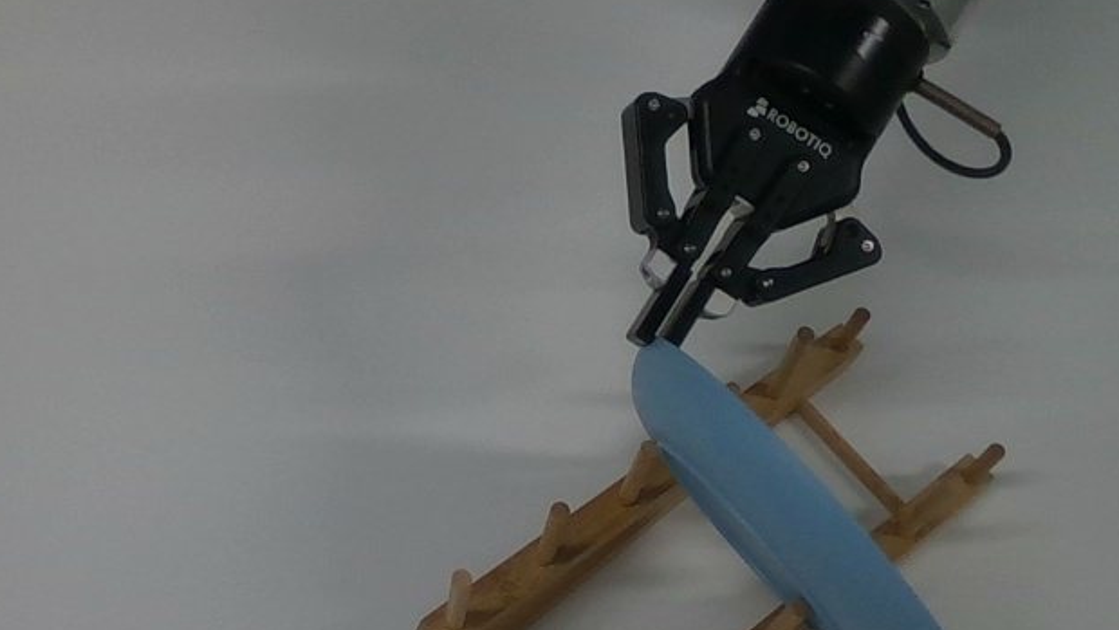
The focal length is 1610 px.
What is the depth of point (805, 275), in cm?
69.7
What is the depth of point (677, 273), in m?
0.691
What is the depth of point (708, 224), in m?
0.694
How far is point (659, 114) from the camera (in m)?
0.697
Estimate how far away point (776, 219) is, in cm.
69.3
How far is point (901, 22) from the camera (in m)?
0.691
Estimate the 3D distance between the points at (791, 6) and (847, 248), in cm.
10.8
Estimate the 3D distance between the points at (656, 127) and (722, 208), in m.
0.045
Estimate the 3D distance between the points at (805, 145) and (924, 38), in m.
0.078
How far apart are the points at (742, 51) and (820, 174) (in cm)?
6.4
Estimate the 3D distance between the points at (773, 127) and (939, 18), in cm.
8.5
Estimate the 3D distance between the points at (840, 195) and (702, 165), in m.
0.062
